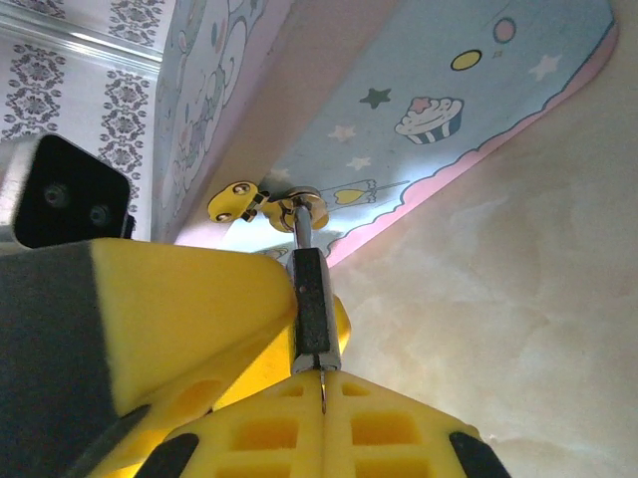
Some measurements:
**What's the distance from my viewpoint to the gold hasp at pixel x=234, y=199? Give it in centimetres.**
approx. 10.2 cm

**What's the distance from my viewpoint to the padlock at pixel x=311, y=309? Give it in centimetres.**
approx. 9.6 cm

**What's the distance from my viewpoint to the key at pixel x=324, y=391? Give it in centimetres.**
approx. 7.8 cm

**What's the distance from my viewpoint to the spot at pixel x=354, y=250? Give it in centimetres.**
approx. 16.9 cm

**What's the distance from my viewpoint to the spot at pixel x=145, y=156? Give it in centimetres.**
approx. 71.4 cm

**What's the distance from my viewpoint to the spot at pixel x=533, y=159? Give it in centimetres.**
approx. 10.4 cm

